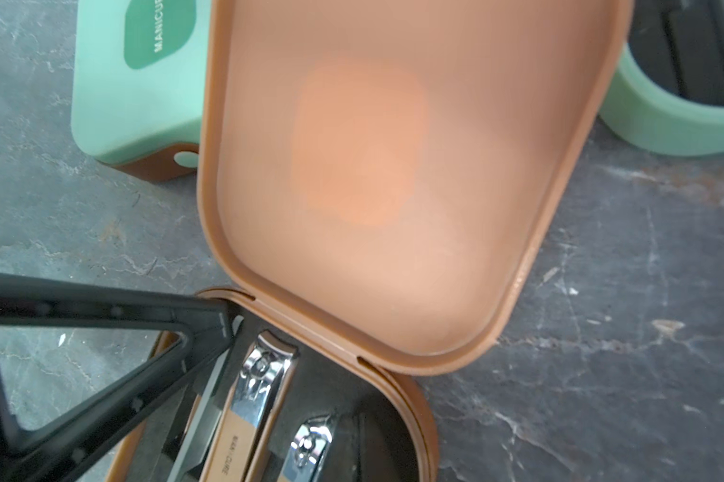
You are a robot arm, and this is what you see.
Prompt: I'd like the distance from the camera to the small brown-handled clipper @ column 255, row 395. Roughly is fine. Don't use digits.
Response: four inches

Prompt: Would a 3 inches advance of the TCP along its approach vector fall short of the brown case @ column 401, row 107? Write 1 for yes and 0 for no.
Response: 0

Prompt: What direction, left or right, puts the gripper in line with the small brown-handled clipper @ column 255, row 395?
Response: left

